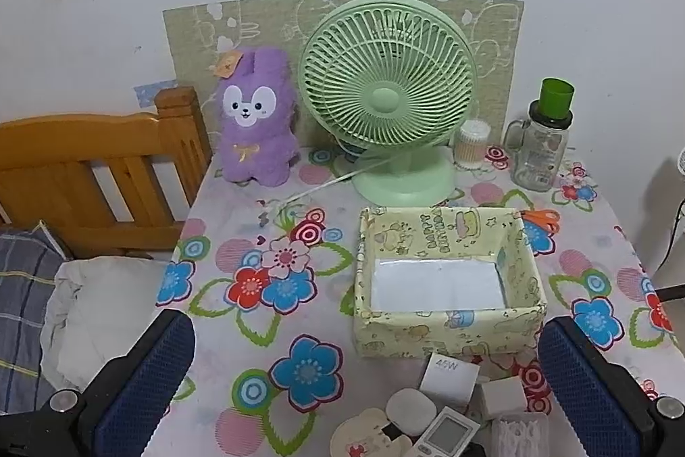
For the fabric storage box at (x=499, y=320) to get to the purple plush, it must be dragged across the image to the left.
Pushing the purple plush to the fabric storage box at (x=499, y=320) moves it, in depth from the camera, closer
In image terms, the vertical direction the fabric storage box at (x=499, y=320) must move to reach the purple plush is up.
